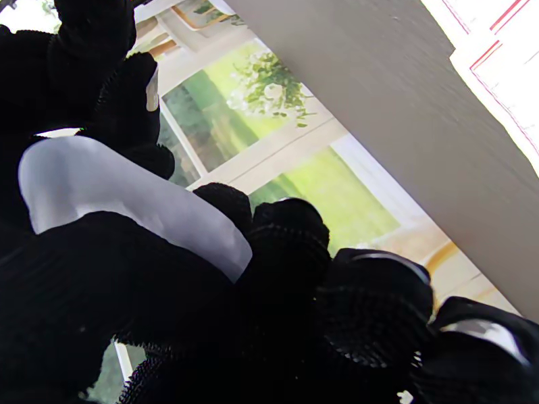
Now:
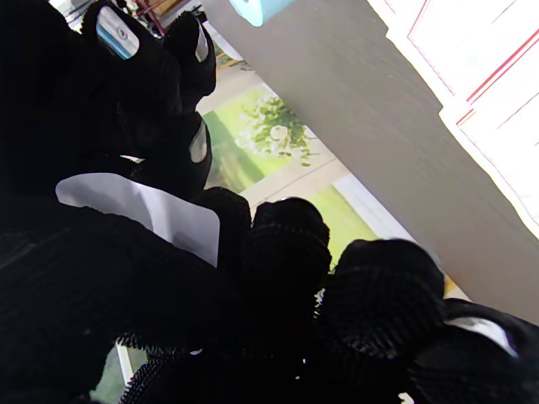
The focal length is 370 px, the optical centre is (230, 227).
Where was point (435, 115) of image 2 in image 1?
[446, 60]
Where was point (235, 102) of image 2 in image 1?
[226, 60]
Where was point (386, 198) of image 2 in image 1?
[386, 160]
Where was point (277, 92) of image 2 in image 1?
[270, 47]
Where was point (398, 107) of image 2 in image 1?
[403, 54]
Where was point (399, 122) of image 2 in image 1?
[403, 72]
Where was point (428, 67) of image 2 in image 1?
[439, 2]
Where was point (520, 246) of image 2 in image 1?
[533, 206]
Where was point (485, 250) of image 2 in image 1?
[494, 211]
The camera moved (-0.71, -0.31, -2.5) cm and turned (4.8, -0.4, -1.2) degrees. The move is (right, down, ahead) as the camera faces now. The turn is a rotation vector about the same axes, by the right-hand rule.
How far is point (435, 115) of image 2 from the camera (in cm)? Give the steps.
In image 1: (446, 60)
Lens distortion: small
Corrected for the turn = (446, 60) rotated by (-4.8, 0.4, 1.2) degrees = (445, 100)
Parallax in y = 100 - 115 = -15 px
Pixels from centre = 100 - 227 = -127 px
Depth = (focal length * move down - pixels from centre * move ahead) / parallax = (370 * (-0.31) - (-127) * (-2.5)) / (-15) = (-114.7 - 317.5) / (-15) = -432.2 / (-15) = 28.8 cm
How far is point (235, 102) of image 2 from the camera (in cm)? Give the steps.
In image 1: (226, 60)
Lens distortion: small
Corrected for the turn = (226, 60) rotated by (-4.8, 0.4, 1.2) degrees = (232, 96)
Parallax in y = 96 - 102 = -6 px, too small to triangulate
Depth ~ 75.3 cm
